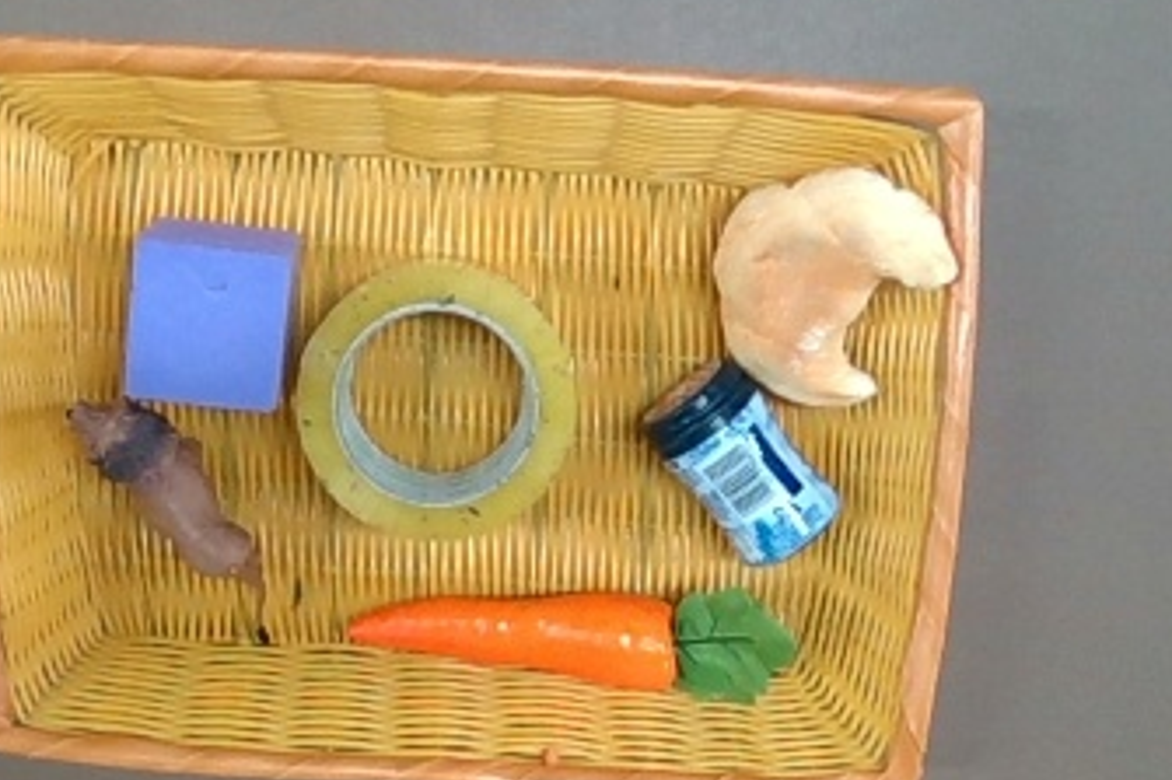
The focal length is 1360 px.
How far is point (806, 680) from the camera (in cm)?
58.5
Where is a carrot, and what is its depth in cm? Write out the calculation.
Position in the image: (599, 638)
Edge pixels: (363, 617), (673, 645)
Apparent span = sqrt((673 - 363)**2 + (645 - 617)**2) = 311 px
True span ~ 13.4 cm
Distance = focal length * true span / apparent span = 1360 * 13.4 / 311 = 58.6 cm
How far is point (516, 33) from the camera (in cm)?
54.7
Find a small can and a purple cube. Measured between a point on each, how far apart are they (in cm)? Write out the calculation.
Small can: pixel (715, 428), depth ~ 53.8 cm
Purple cube: pixel (211, 281), depth ~ 50.9 cm
Difference in the image plane ~ 20.2 cm
Depth difference = 53.8 - 50.9 = 2.9 cm
Distance = sqrt(difference in the image plane**2 + depth difference**2) = sqrt(20.2**2 + 2.9**2) = 20.4 cm
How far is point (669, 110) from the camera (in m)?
0.50
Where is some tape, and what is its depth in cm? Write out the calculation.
Position in the image: (390, 491)
Edge pixels: (295, 400), (575, 400)
Apparent span = 575 - 295 = 280 px
True span ~ 11.3 cm
Distance = focal length * true span / apparent span = 1360 * 11.3 / 280 = 54.9 cm
